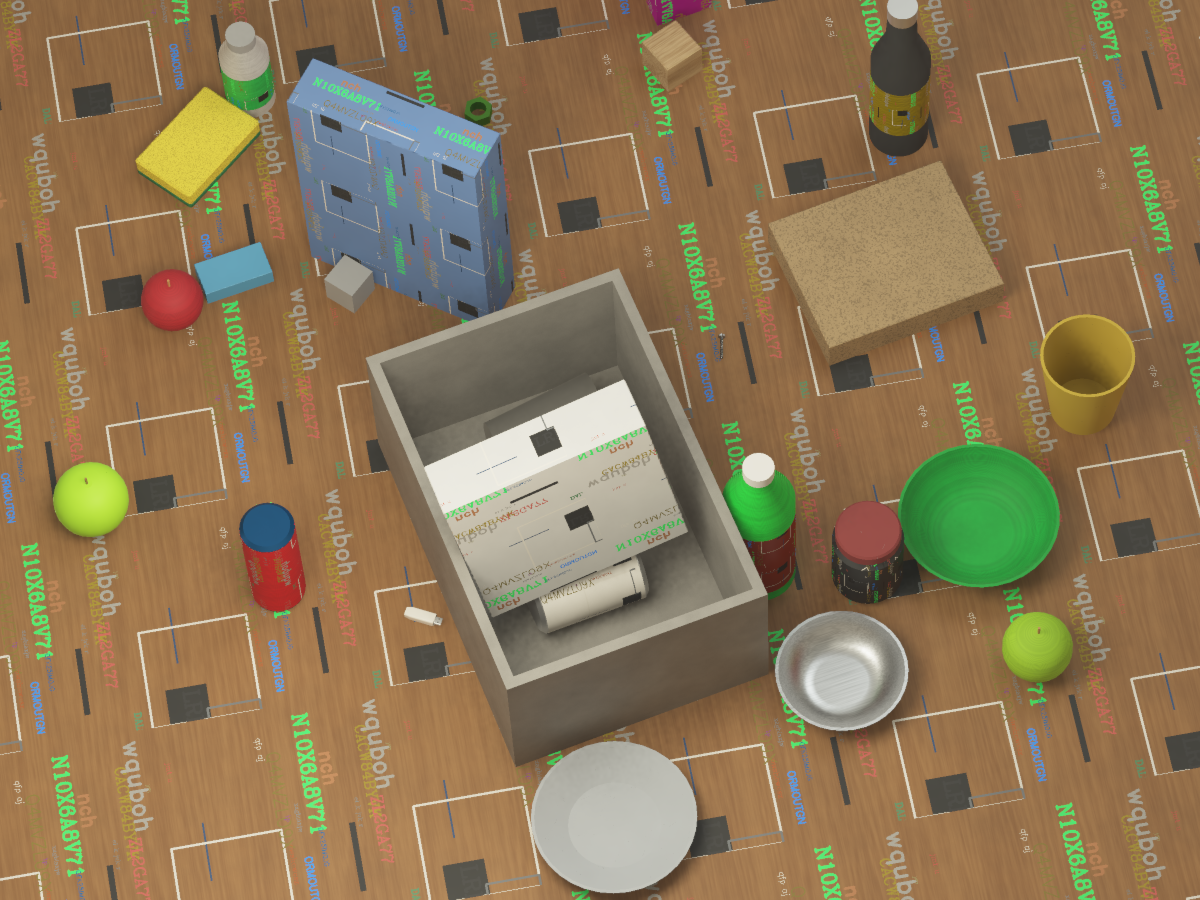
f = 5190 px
**camera to the block at pixel (349,284) distance pls**
about 5.16 m

**Less than 7.9 m from the camera: is that where the surface at (913,281) is? Reply YES or NO.**
YES

**Let me know the depth of the surface at (279,591).**
about 4.99 m

**Measure the straight-line distance from the surface at (279,591) to the surface at (561,370).**
about 0.37 m

